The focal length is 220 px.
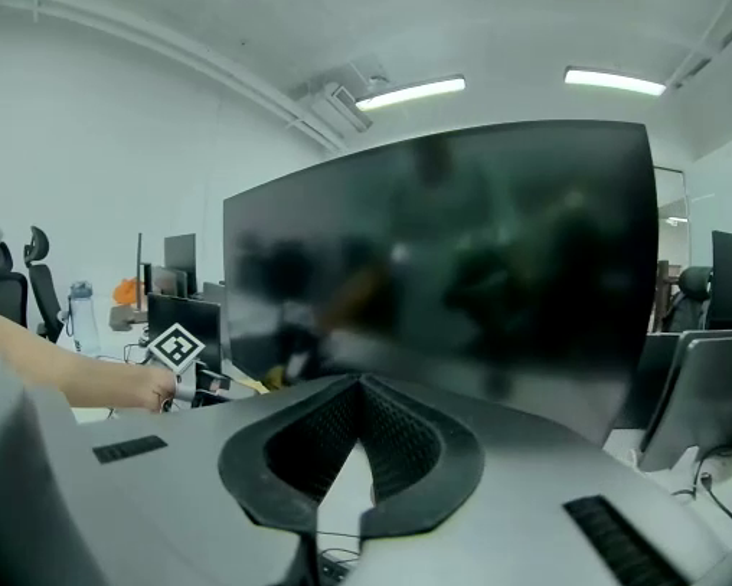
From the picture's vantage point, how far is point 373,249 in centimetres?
22.2

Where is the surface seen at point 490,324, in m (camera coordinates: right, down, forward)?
(0.108, 0.030, 0.175)

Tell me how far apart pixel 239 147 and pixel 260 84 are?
732 mm

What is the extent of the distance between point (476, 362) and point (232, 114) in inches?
117.93

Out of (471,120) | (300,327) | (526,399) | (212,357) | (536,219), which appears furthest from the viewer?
(471,120)

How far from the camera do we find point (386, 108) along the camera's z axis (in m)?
2.53

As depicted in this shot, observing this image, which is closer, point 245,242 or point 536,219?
point 536,219

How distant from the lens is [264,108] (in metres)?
2.02

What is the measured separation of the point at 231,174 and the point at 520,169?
2.66 metres

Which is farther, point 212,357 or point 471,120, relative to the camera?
point 471,120

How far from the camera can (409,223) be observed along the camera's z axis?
0.641 feet

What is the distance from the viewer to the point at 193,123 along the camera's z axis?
1.40 m

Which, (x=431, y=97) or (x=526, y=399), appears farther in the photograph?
(x=431, y=97)

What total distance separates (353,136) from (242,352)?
350.0cm

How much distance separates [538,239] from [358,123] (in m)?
3.37

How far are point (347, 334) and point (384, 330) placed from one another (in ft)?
0.17

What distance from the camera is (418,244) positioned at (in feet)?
0.64

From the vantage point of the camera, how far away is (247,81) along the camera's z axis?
1372 millimetres

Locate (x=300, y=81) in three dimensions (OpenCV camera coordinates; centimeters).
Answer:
(-90.8, -283.0, 206.7)

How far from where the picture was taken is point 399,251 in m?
0.21

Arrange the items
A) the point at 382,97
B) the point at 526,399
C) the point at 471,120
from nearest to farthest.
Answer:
1. the point at 526,399
2. the point at 382,97
3. the point at 471,120

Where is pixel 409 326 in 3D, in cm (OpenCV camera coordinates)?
(4.4, 3.4, 21.7)

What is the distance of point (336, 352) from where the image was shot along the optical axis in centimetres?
28.0
